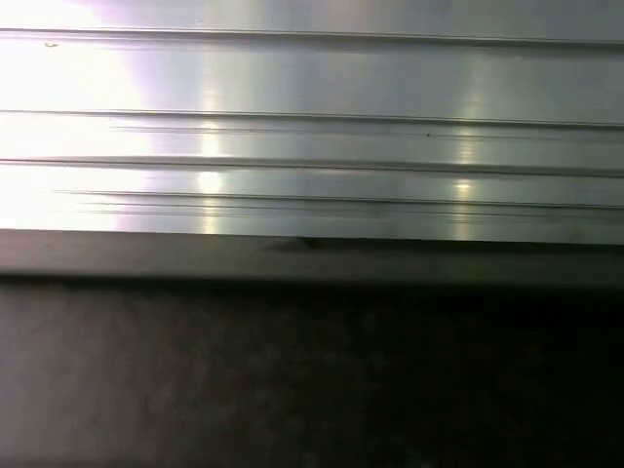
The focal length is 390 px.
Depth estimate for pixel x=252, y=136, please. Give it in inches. Maybe 7.6 inches.
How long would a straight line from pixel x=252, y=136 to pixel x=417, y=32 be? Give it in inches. It's about 3.7 inches.
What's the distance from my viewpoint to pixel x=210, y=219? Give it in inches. Estimated at 8.1 inches.
